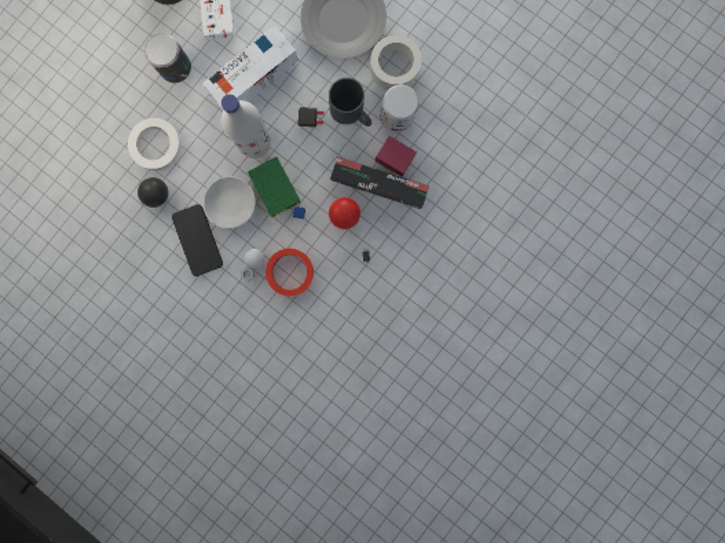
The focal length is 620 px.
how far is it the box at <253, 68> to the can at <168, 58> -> Best guess: 0.18m.
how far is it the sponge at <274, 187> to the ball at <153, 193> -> Best guess: 0.26m.
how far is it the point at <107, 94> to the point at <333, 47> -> Best guess: 0.52m.
